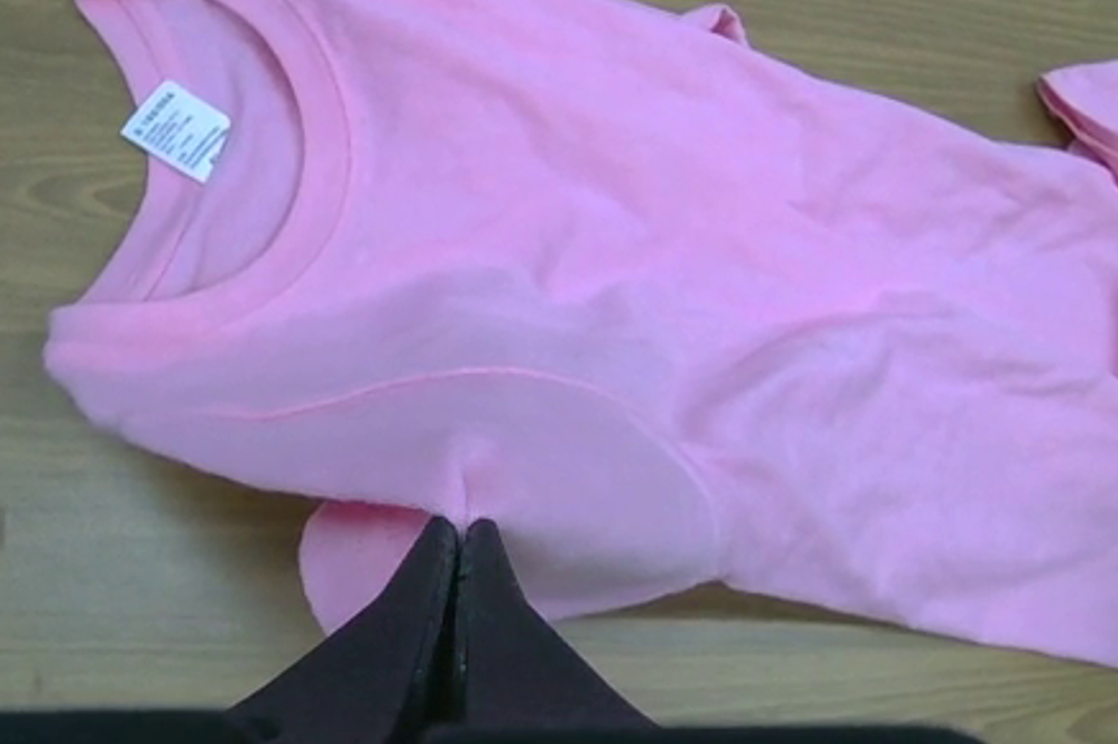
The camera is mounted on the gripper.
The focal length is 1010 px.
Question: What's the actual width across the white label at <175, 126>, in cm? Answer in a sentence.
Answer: The white label at <175, 126> has a width of 3.7cm.

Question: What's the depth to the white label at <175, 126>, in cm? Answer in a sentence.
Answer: The z-distance from the camera to the white label at <175, 126> is 39.9cm.

